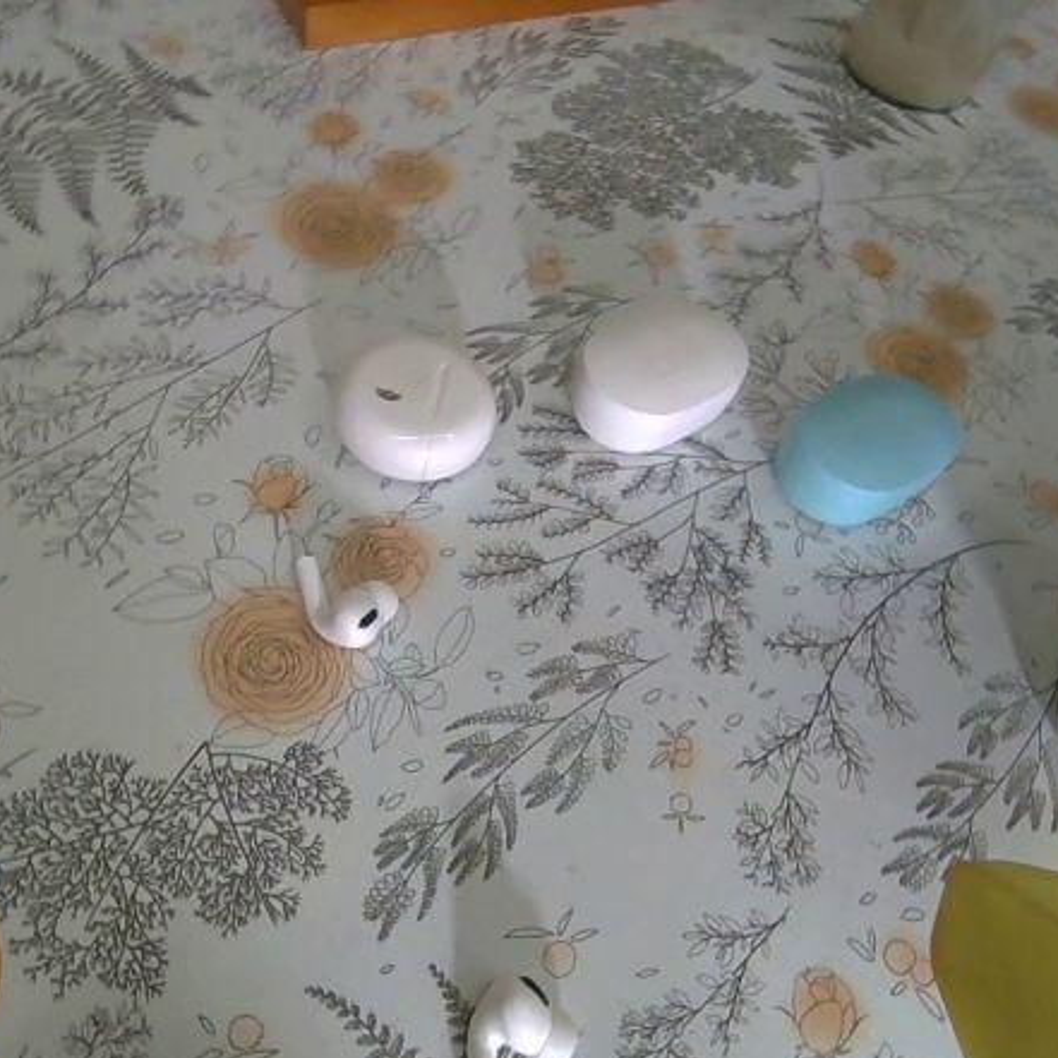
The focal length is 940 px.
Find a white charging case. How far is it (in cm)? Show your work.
Location: (658, 373)
Endpoints: (573, 411), (734, 331)
Apparent size = sqrt((734 - 573)^2 + (411 - 331)^2) = 180 px
True size ≈ 6.0 cm
Distance from the camera = focal length * true size / apparent size = 940 * 6.0 / 180 = 31.3 cm
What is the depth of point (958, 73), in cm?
42.3
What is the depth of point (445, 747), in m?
0.243
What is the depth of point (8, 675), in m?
0.236
